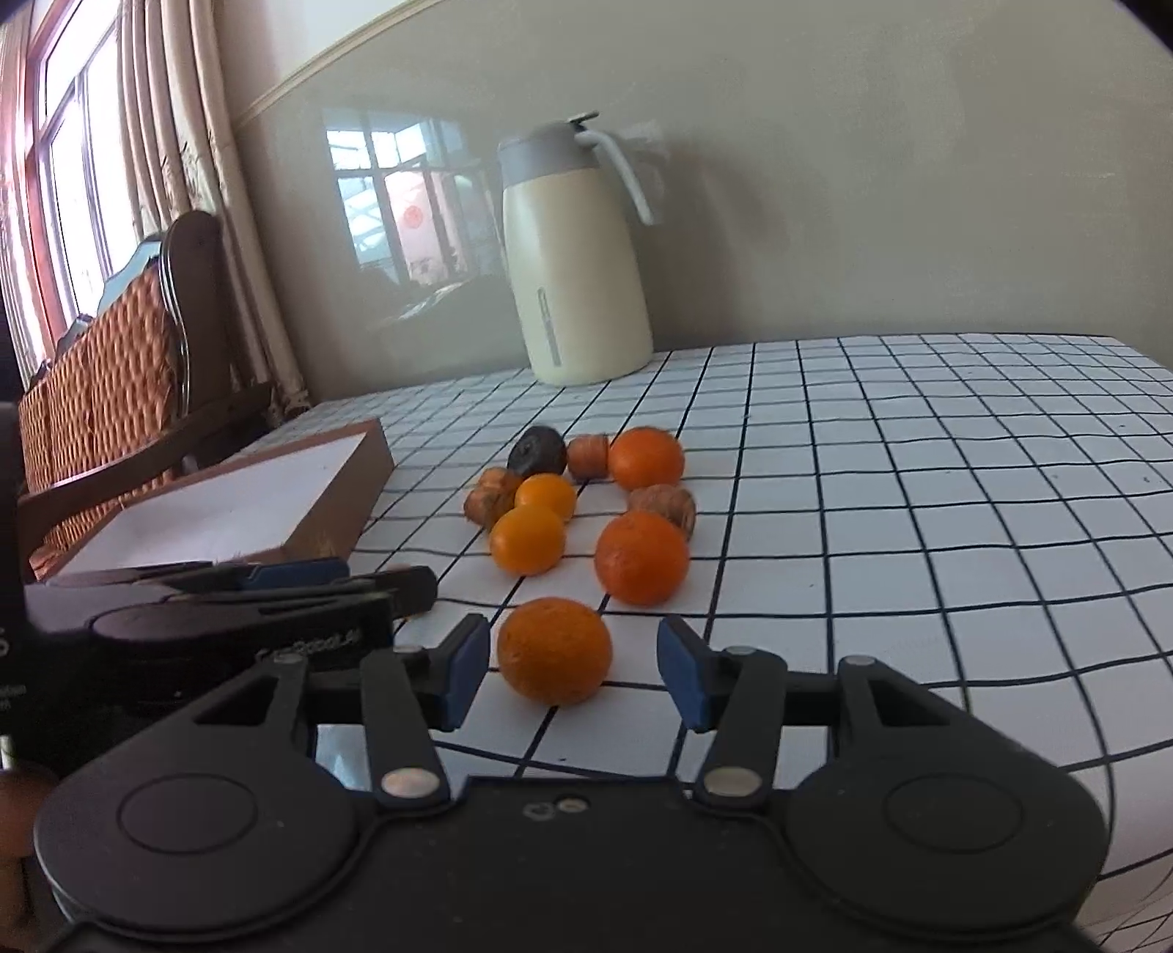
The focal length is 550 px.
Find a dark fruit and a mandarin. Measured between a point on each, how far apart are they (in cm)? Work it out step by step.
Dark fruit: at (539, 451), depth ~ 33.5 cm
Mandarin: at (641, 554), depth ~ 21.6 cm
Gap across the image ~ 7.0 cm
Depth gap = 33.5 - 21.6 = 11.9 cm
Total distance = sqrt(gap across the image**2 + depth gap**2) = sqrt(7.0**2 + 11.9**2) = 13.8 cm
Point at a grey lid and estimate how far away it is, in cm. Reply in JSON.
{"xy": [551, 150], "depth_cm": 44.9}
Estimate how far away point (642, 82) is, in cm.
48.7
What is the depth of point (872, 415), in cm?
34.3
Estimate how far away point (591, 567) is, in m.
0.260
